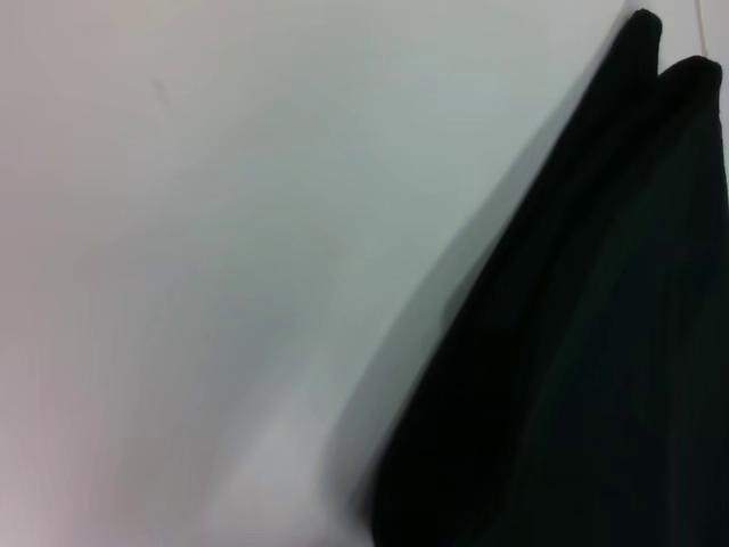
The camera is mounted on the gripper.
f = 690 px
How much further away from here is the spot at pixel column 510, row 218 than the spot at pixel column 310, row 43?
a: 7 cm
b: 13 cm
a: 7 cm

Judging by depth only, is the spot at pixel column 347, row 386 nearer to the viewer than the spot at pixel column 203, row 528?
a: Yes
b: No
b: No

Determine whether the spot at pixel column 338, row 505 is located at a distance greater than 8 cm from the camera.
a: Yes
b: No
a: Yes

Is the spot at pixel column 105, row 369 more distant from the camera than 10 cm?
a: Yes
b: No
a: Yes

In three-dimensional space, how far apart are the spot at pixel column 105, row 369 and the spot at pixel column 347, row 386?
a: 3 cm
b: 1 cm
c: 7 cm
c: 7 cm

